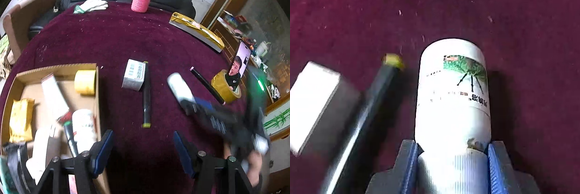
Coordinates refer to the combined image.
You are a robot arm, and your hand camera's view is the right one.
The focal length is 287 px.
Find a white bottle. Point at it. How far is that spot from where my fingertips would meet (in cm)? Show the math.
Where the fingertips would meet: at (454, 160), depth ≈ 12.9 cm
White bottle: at (453, 98), depth ≈ 11.9 cm
Forward = object depth − fingertip depth = 11.9 − 12.9 = -1.0 cm
Right of the fingertips ≈ -0.1 cm
Down from the fingertips ≈ -2.9 cm
Total distance = √(forward² + right² + down²) = √((-1.0)² + (-0.1)² + (-2.9)²) = 3.1 cm
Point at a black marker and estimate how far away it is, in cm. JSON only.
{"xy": [361, 131], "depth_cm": 15.0}
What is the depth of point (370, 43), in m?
0.20
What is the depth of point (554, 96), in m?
0.14
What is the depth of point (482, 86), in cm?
12.8
